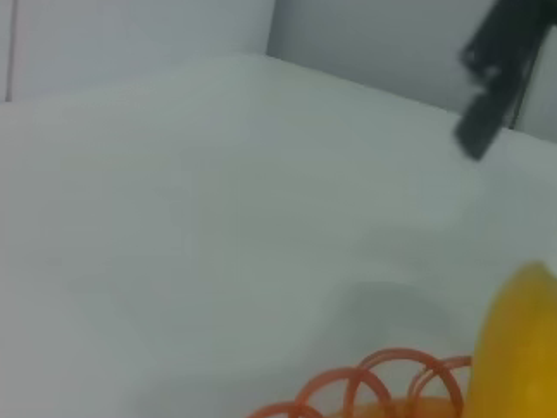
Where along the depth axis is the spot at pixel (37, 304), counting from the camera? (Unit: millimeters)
453

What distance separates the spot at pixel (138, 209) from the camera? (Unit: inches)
22.7

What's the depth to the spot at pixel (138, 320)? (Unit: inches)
18.0

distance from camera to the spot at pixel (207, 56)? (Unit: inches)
36.2

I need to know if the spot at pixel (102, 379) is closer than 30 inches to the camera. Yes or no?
Yes

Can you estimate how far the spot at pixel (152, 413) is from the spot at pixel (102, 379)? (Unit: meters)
0.029

